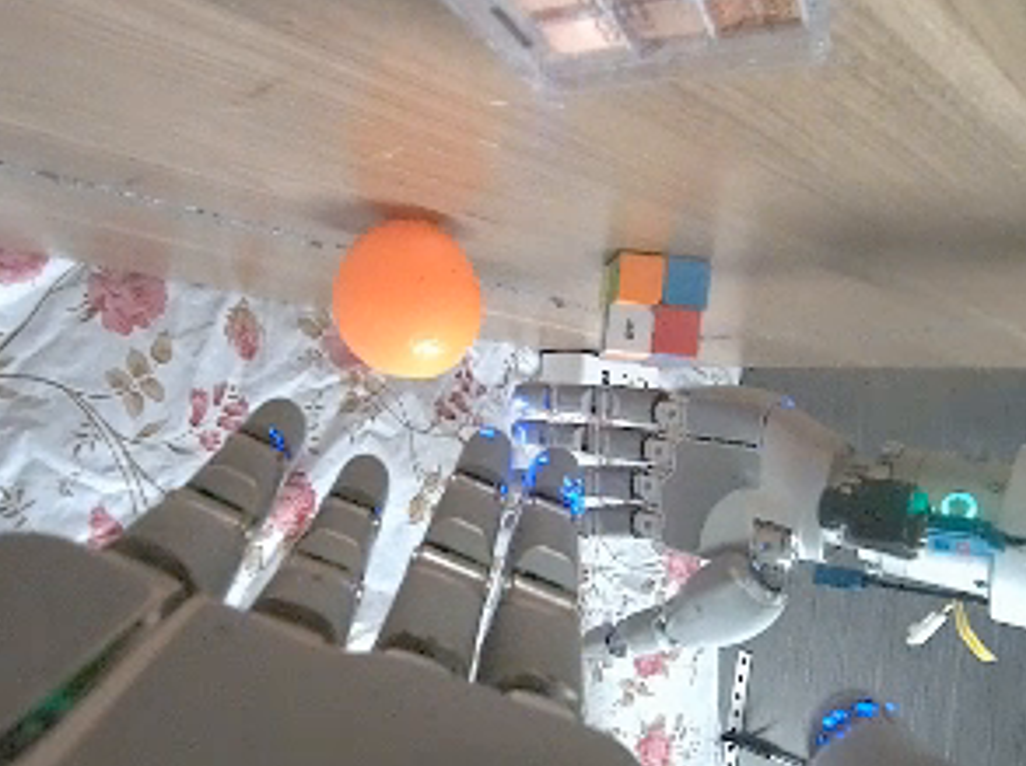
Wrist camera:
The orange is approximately 7.0 cm in width.
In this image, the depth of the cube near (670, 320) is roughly 41.7 cm.
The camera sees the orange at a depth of 37.6 cm.
